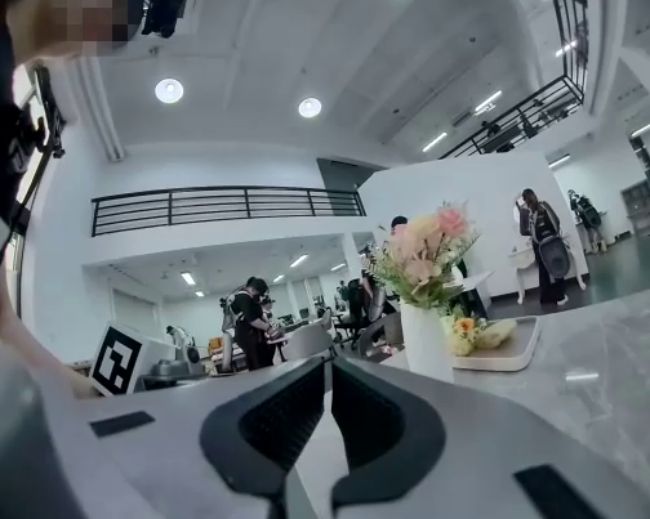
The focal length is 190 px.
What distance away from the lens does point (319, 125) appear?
480.0 centimetres

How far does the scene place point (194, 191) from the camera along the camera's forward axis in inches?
122.71

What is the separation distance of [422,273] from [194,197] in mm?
3954

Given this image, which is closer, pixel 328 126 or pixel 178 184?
pixel 178 184

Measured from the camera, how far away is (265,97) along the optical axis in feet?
11.757

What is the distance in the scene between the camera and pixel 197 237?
286.3 cm

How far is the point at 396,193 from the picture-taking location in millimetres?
3838

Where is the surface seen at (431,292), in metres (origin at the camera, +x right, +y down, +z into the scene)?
(0.144, 0.046, 0.243)

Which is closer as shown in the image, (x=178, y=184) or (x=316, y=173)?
(x=178, y=184)

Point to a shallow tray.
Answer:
(508, 357)

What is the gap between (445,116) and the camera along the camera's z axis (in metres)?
4.929

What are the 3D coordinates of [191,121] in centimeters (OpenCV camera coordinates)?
(-291.8, -298.3, 325.4)

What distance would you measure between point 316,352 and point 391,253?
5.056ft

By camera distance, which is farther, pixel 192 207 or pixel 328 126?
pixel 328 126

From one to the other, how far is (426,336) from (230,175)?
441.8 cm

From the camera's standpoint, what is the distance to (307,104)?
3.352 m

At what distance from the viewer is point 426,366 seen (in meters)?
0.252

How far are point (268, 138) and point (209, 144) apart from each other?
134.7 cm
